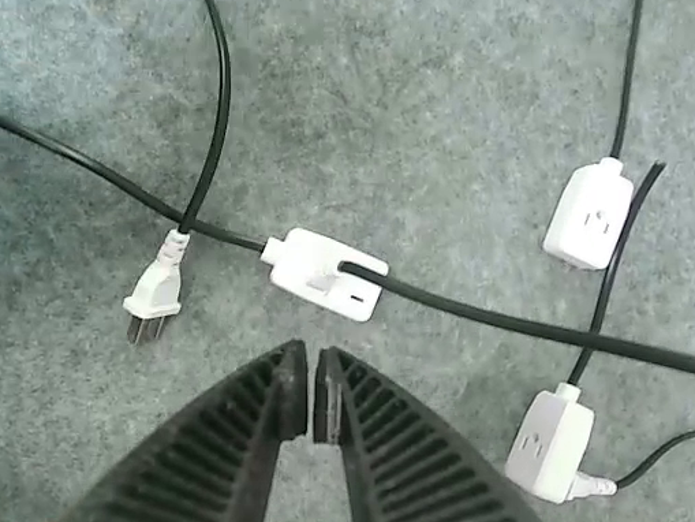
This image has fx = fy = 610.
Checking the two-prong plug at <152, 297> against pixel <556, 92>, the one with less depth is the two-prong plug at <152, 297>.
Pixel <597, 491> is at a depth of 12.6 in.
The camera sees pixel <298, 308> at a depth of 11.7 in.
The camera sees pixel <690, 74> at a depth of 13.9 in.
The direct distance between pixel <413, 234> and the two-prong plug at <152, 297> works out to 5.1 in.
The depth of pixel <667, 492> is 13.6 in.
